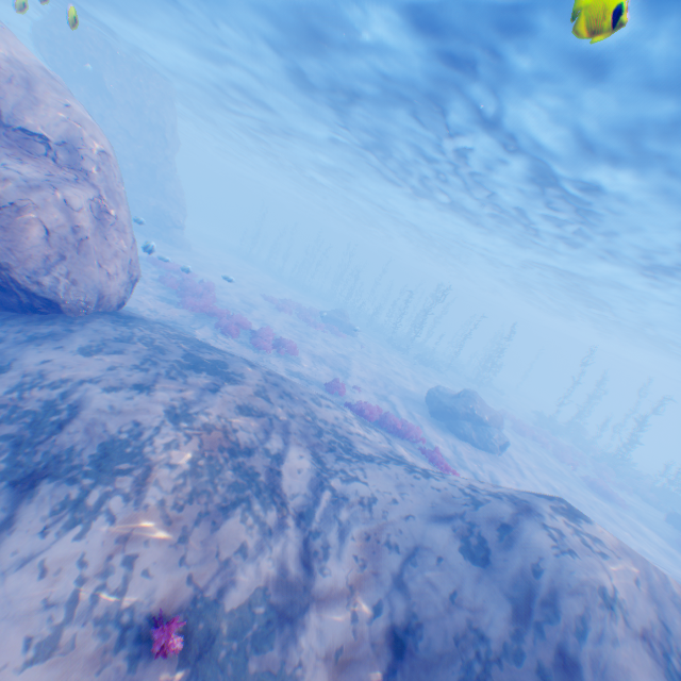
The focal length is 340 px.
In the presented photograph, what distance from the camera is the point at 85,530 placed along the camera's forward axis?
12.9 feet

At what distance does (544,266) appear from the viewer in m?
29.2

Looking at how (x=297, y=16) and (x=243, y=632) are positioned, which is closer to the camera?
(x=243, y=632)

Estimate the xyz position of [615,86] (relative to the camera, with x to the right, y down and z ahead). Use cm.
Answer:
(741, -684, 917)

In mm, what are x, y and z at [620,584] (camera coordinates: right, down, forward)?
(3773, 3286, 4582)

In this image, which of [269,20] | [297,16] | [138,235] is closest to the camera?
[297,16]

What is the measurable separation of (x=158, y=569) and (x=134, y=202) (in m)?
33.1

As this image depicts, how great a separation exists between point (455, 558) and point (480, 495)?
1.30 m

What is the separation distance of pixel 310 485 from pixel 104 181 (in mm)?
9527

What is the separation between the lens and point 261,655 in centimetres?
379

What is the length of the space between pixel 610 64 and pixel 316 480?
40.0 ft

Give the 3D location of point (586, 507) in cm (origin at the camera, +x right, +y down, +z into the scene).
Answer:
(1189, 804, 1644)

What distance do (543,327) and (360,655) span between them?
3399 inches

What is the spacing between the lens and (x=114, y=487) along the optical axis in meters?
4.36

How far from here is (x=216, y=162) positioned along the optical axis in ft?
235

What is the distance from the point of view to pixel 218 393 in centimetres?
675

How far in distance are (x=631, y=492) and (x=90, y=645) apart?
32.5 meters

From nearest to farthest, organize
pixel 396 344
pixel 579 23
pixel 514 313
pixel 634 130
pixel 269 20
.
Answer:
pixel 579 23
pixel 634 130
pixel 269 20
pixel 396 344
pixel 514 313

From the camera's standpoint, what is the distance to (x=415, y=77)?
12.8m

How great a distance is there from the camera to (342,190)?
39000mm

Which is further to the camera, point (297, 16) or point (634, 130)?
point (297, 16)

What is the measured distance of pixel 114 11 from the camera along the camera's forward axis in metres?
20.5

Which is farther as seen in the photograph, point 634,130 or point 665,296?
point 665,296
